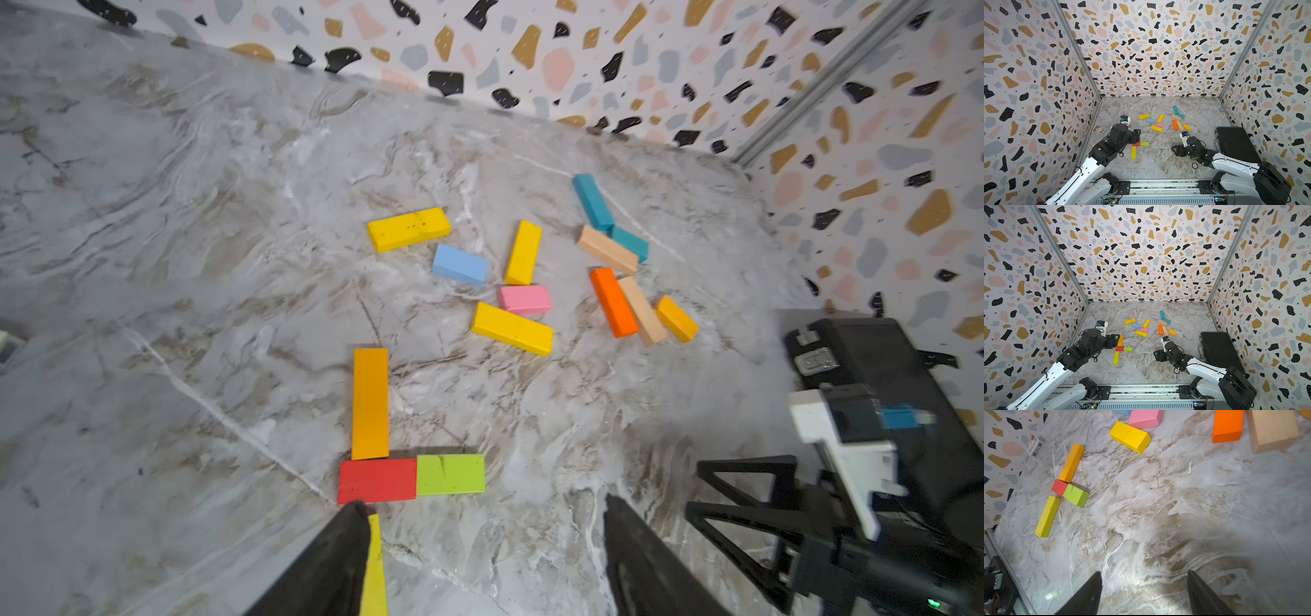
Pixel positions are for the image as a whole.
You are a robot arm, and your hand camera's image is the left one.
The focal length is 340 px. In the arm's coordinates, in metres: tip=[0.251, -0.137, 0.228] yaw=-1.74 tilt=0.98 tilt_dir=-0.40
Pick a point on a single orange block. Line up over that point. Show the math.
Single orange block: at (613, 301)
Spot straight below the gripper: (399, 510)
Error right in the image ≈ 0.239 m
Error up in the image ≈ 0.215 m
Image right, in the arm's axes = (cos(yaw), sin(yaw)) = (cos(-1.74), sin(-1.74)) = (-0.168, -0.986)
Image up, in the arm's axes = (-sin(yaw), cos(yaw)) = (0.986, -0.168)
Move = error right * image right + error up * image up = 0.239 * (-0.168, -0.986) + 0.215 * (0.986, -0.168) = (0.172, -0.272) m
Goal = tip + move = (0.251, -0.137) + (0.172, -0.272) = (0.423, -0.409) m
Distance to move = sqrt(0.172^2 + (-0.272)^2) = 0.322 m
Lined up before the move (within 0.02 m)? 0.322 >= 0.02, so no
